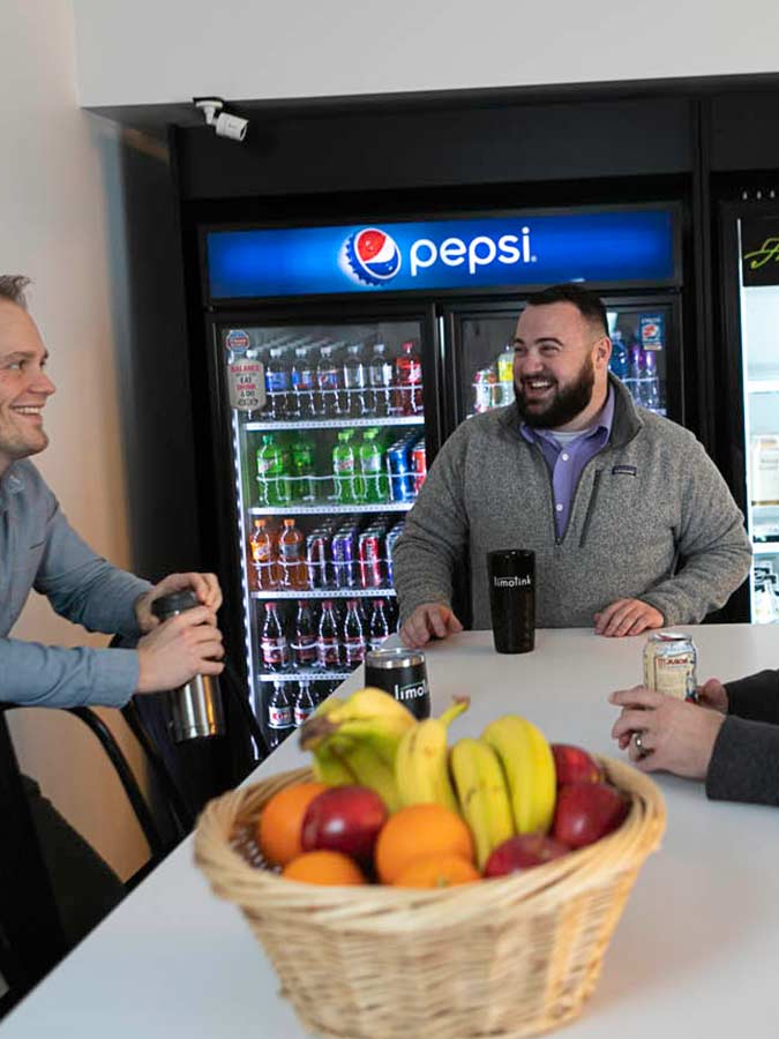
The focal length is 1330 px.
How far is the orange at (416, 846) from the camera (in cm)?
104.3
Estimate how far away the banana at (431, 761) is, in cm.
112.0
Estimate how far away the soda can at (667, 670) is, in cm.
202.1
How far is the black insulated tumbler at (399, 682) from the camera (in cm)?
195.9
